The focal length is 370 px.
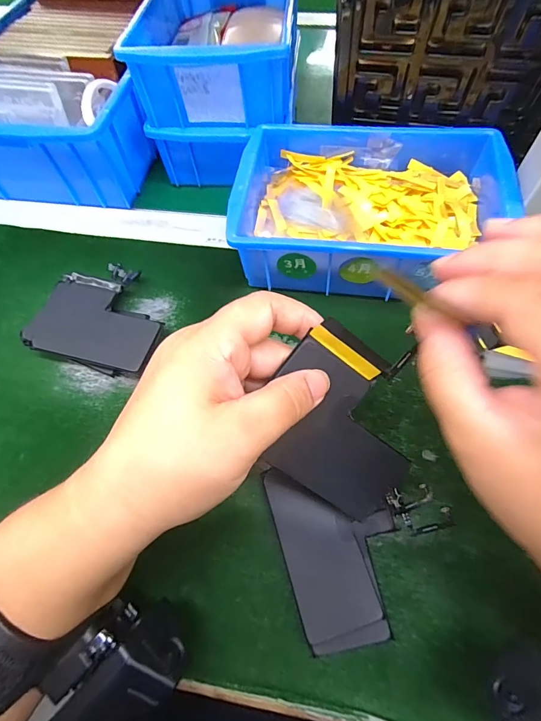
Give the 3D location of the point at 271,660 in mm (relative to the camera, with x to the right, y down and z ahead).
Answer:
(1, 155, 199)

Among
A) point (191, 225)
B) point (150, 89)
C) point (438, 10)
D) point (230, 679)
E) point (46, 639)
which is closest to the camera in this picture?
point (46, 639)

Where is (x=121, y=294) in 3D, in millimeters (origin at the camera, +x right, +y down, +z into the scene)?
(-119, -53, 296)

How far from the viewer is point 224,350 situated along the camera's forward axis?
14.5 centimetres

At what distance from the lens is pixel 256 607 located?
21.0 centimetres

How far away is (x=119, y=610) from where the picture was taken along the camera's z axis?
18.4 centimetres

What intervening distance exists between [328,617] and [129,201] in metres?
0.375

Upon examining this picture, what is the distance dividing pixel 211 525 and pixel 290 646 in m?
0.074

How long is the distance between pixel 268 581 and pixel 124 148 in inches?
14.58

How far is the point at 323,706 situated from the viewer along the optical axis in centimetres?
19.0

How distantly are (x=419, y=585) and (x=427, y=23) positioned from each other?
0.345 m

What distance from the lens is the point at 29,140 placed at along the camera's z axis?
29.6cm

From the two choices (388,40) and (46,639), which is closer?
(46,639)

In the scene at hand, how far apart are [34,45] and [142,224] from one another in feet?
0.786

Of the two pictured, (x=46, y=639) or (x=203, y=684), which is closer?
(x=46, y=639)

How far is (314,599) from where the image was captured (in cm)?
20.3

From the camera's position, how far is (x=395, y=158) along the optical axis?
0.308 metres

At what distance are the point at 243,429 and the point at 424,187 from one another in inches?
10.57

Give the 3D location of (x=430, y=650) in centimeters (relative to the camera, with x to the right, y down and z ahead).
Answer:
(8.3, 14.9, 19.7)

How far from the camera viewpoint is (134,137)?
14.02 inches

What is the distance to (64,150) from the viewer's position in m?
0.311

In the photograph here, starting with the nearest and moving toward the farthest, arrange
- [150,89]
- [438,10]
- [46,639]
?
[46,639] → [438,10] → [150,89]
